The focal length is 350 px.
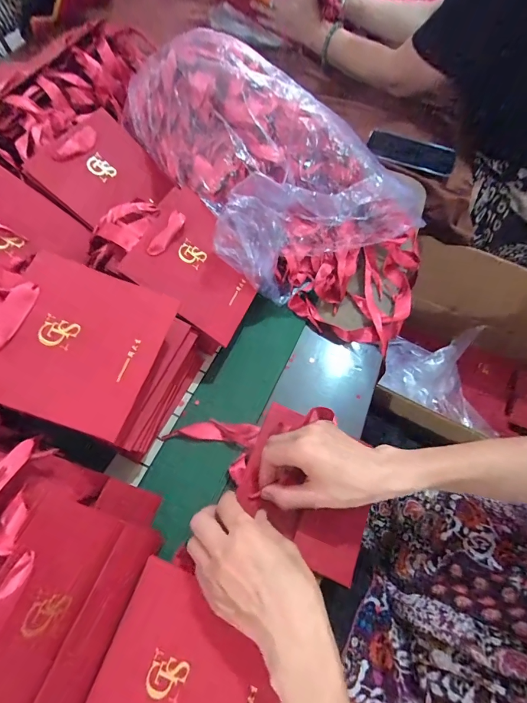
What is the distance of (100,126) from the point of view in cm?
44.8

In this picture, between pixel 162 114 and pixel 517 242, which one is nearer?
pixel 162 114

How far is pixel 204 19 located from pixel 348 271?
2.778ft

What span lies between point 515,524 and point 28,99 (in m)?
0.838

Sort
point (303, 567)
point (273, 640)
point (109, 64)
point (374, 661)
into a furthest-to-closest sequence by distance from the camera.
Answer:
point (109, 64) → point (374, 661) → point (303, 567) → point (273, 640)

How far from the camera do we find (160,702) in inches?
10.50

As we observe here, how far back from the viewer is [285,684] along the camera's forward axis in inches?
9.27

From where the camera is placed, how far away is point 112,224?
37.6cm

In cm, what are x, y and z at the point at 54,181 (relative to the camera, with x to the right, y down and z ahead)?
(-24.7, -20.0, 41.1)

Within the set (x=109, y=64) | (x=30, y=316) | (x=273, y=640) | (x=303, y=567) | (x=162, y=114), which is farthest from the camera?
(x=109, y=64)

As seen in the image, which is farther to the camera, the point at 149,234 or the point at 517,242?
the point at 517,242

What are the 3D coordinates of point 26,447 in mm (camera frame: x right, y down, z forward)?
(-187, 76, 276)

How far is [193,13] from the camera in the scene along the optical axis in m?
0.948

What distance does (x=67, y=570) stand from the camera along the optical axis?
266mm

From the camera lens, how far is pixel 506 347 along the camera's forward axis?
0.787 meters

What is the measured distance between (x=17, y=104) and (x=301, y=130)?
0.391m

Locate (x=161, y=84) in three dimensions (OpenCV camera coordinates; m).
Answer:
(-0.129, -0.338, 0.441)

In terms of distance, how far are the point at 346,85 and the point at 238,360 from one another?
615 millimetres

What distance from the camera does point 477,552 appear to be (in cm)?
39.7

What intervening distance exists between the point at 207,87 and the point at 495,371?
0.803 metres

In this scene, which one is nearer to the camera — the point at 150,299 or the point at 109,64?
the point at 150,299

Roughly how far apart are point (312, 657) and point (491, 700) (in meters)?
0.190

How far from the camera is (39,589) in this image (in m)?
0.248
